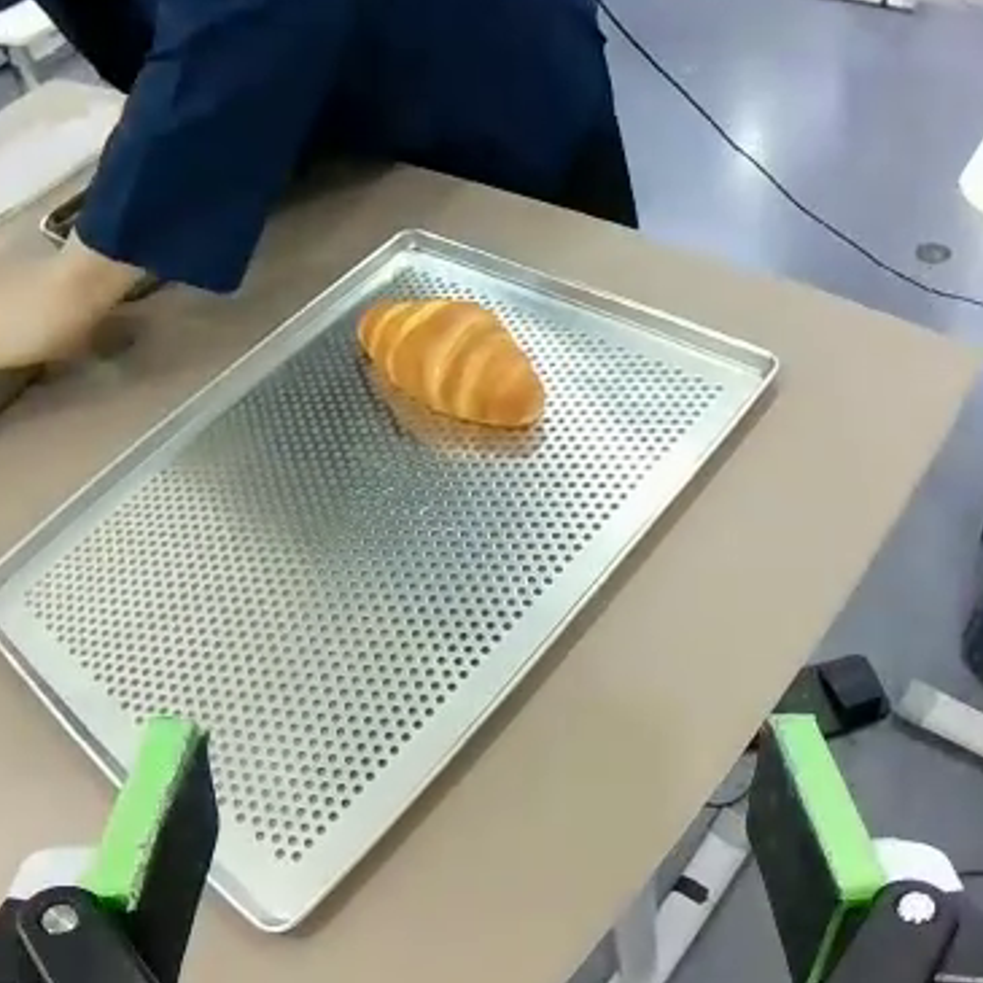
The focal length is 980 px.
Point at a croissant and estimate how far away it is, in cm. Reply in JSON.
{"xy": [445, 351], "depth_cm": 54.7}
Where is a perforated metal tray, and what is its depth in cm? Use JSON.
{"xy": [327, 572], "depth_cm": 50.8}
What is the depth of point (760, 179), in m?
2.276
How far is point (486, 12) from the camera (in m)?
0.723
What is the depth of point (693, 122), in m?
2.517
